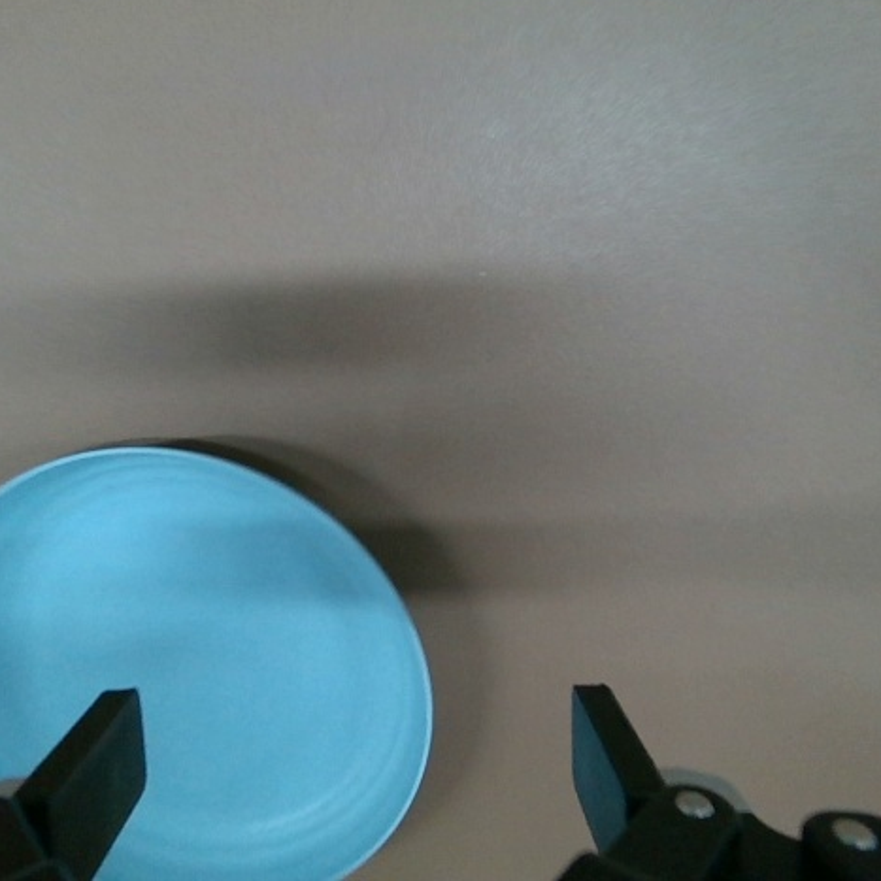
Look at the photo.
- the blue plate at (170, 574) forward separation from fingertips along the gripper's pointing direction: 5.0in.
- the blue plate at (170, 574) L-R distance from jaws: Left by 3.3in.
